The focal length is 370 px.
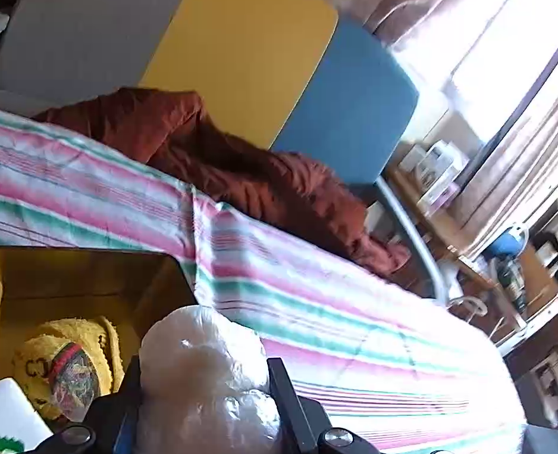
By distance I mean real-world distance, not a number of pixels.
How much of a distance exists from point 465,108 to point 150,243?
5.198 ft

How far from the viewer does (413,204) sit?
3.952ft

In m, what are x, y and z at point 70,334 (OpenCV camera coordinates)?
(-0.112, 0.058, 0.169)

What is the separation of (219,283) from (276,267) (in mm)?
87

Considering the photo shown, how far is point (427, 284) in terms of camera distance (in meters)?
0.865

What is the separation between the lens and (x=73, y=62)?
2.292ft

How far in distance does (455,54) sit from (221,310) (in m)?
1.490

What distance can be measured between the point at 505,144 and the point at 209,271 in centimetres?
159.3

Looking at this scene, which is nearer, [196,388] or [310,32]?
[196,388]

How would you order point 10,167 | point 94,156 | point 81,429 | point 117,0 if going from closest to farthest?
point 81,429 → point 10,167 → point 94,156 → point 117,0

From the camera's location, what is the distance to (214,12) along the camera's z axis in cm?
75.4

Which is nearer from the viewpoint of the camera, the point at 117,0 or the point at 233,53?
the point at 117,0

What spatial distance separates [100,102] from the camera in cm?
46.3

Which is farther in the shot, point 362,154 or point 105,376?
point 362,154

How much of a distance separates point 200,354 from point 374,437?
1.049 feet

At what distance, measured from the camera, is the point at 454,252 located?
1.092 meters

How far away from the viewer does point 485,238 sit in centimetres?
157.5

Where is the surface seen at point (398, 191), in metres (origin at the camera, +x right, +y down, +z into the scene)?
(0.443, -0.136, 1.298)

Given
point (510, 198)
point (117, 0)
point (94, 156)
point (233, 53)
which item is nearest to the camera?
point (94, 156)

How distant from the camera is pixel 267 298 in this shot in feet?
1.206

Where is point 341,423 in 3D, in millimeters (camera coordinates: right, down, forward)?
(67, 181, 308)

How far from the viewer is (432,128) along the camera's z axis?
1.452 meters

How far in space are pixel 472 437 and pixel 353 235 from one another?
415 millimetres
